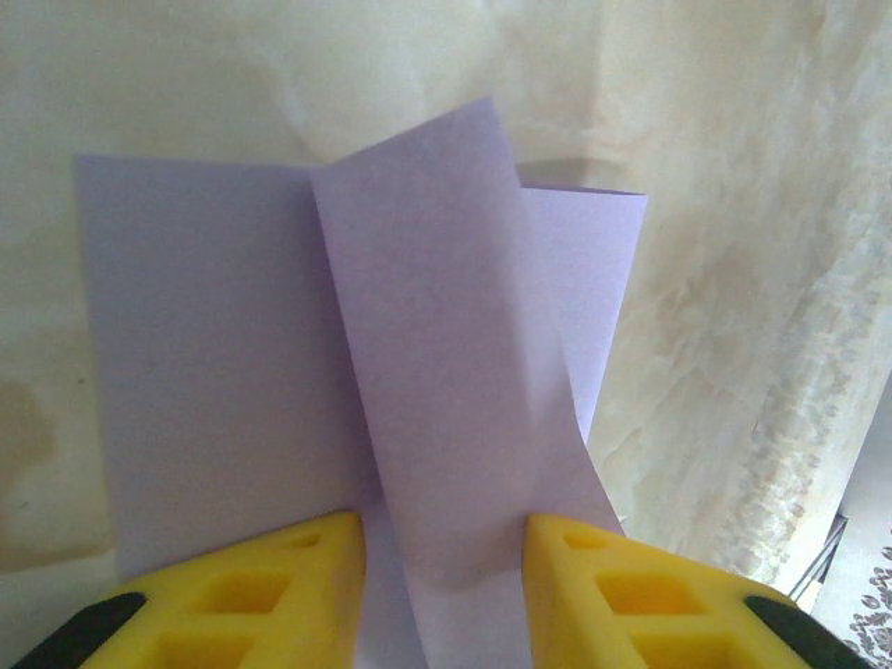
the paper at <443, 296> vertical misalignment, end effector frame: Up: 0.046 metres
